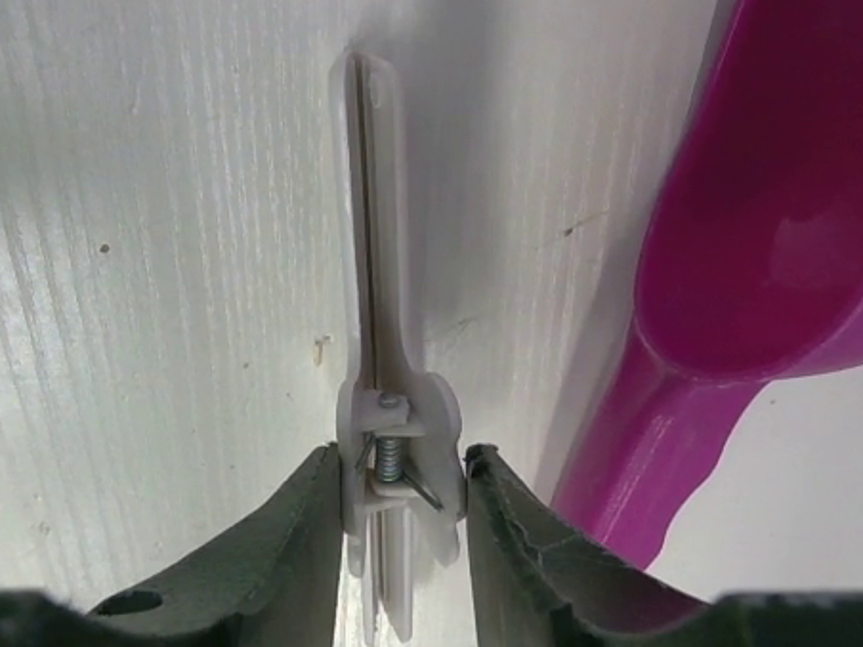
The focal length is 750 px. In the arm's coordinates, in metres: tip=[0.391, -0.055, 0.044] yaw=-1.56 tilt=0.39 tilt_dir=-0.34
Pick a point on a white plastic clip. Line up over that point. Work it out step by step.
White plastic clip: at (399, 417)
Where the gripper would land: (404, 459)
Offset right in the picture ≈ -0.001 m
Offset up in the picture ≈ 0.009 m
Picture right, in the arm's axes = (cos(yaw), sin(yaw)) = (cos(-1.56), sin(-1.56)) = (0.011, -1.000)
Picture up, in the arm's axes = (-sin(yaw), cos(yaw)) = (1.000, 0.011)
Move = offset right × picture right + offset up × picture up = -0.001 × (0.011, -1.000) + 0.009 × (1.000, 0.011) = (0.009, 0.001) m
Goal = tip + move = (0.391, -0.055) + (0.009, 0.001) = (0.400, -0.054) m
Length of the move = √(0.009² + 0.001²) = 0.009 m
Lined up before moving (within 0.02 m)? 0.009 < 0.02, so yes
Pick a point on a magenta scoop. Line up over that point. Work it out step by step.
Magenta scoop: at (831, 212)
Where the gripper would land: (404, 459)
Offset right in the picture ≈ 0.070 m
Offset up in the picture ≈ 0.052 m
Picture right, in the arm's axes = (cos(yaw), sin(yaw)) = (cos(-1.56), sin(-1.56)) = (0.011, -1.000)
Picture up, in the arm's axes = (-sin(yaw), cos(yaw)) = (1.000, 0.011)
Move = offset right × picture right + offset up × picture up = 0.070 × (0.011, -1.000) + 0.052 × (1.000, 0.011) = (0.053, -0.069) m
Goal = tip + move = (0.391, -0.055) + (0.053, -0.069) = (0.444, -0.124) m
Length of the move = √(0.053² + (-0.069)²) = 0.087 m
Lined up before moving (within 0.02 m)? 0.087 ≥ 0.02, so no
